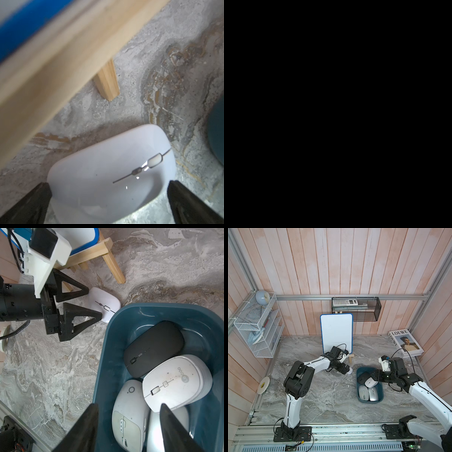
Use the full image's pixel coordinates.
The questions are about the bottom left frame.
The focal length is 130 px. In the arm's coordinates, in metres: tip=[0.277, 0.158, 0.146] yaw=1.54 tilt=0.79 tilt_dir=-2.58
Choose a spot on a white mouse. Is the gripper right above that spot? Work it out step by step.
White mouse: at (175, 381)
Going straight down, the gripper lands at: (163, 387)
Offset right in the picture ~ 0.018 m
Offset up in the picture ~ 0.010 m
Picture right, in the arm's axes = (cos(yaw), sin(yaw)) = (cos(1.54), sin(1.54)) = (0.031, 1.000)
Picture up, in the arm's axes = (-sin(yaw), cos(yaw)) = (-1.000, 0.031)
Move = offset right * picture right + offset up * picture up = 0.018 * (0.031, 1.000) + 0.010 * (-1.000, 0.031) = (-0.009, 0.018) m
Target = tip + move = (0.277, 0.158) + (-0.009, 0.018) = (0.268, 0.176) m
Length of the move = sqrt((-0.009)**2 + 0.018**2) = 0.02012 m
Lined up (within 0.02 m)? 0.02012 >= 0.02, so no
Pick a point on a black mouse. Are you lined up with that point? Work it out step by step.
Black mouse: at (154, 347)
Going straight down, the gripper lands at: (163, 387)
Offset right in the picture ~ -0.016 m
Offset up in the picture ~ 0.055 m
Picture right, in the arm's axes = (cos(yaw), sin(yaw)) = (cos(1.54), sin(1.54)) = (0.031, 1.000)
Picture up, in the arm's axes = (-sin(yaw), cos(yaw)) = (-1.000, 0.031)
Move = offset right * picture right + offset up * picture up = -0.016 * (0.031, 1.000) + 0.055 * (-1.000, 0.031) = (-0.055, -0.014) m
Target = tip + move = (0.277, 0.158) + (-0.055, -0.014) = (0.222, 0.144) m
Length of the move = sqrt((-0.055)**2 + (-0.014)**2) = 0.057 m
Lined up (within 0.02 m)? 0.057 >= 0.02, so no
